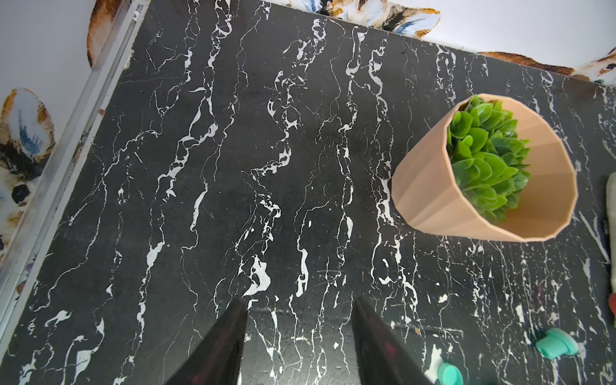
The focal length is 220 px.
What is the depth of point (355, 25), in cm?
37.4
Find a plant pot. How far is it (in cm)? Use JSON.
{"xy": [433, 206], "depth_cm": 21.4}
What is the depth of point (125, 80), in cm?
29.4
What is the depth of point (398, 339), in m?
0.257
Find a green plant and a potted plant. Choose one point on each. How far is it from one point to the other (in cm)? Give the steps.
Green plant: at (486, 150), depth ≈ 18.9 cm
Potted plant: at (484, 179), depth ≈ 18.8 cm
Offset across the image ≈ 2.4 cm
Depth offset = 18.9 - 18.8 = 0.1 cm
Distance = sqrt(offset across the image^2 + depth offset^2) = sqrt(2.4^2 + 0.1^2) = 2.4 cm
